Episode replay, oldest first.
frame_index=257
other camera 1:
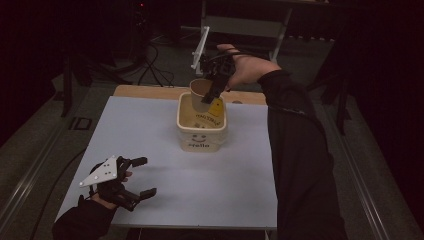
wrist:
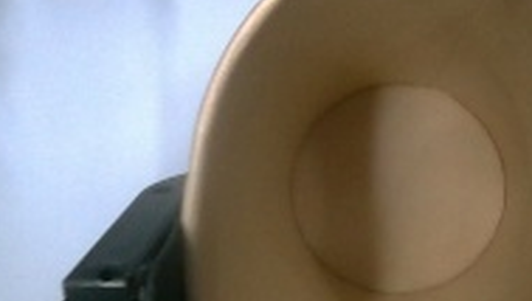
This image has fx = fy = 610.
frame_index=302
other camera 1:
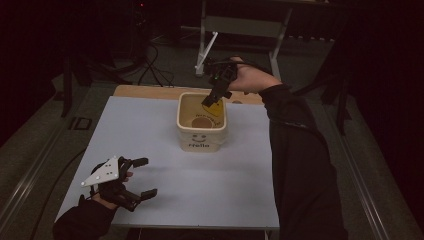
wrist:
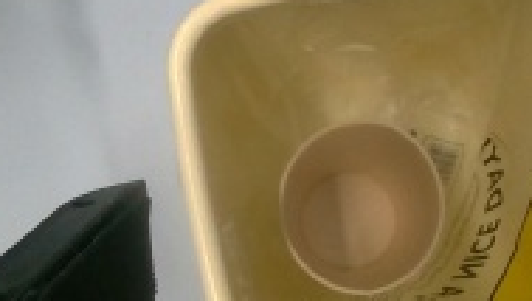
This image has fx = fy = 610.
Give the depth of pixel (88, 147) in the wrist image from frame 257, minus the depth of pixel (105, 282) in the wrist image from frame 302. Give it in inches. 11.4 inches
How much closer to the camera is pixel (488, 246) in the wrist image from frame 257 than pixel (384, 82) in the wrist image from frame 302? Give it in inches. 6.4 inches
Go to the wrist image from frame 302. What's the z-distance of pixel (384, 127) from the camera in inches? 10.5 inches
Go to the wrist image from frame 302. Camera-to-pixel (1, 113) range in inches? 14.1 inches
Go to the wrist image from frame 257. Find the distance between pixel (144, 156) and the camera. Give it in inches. 14.5 inches
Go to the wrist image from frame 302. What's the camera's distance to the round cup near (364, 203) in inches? 13.2 inches
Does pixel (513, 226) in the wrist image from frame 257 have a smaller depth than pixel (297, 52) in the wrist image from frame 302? yes
